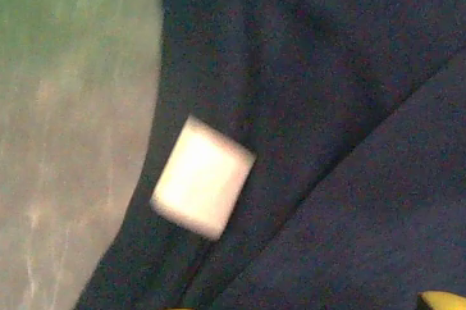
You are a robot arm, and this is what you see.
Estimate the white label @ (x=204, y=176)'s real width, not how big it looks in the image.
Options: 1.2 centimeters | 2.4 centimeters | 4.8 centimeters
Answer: 2.4 centimeters
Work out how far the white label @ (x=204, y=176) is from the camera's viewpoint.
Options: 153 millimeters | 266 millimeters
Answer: 153 millimeters
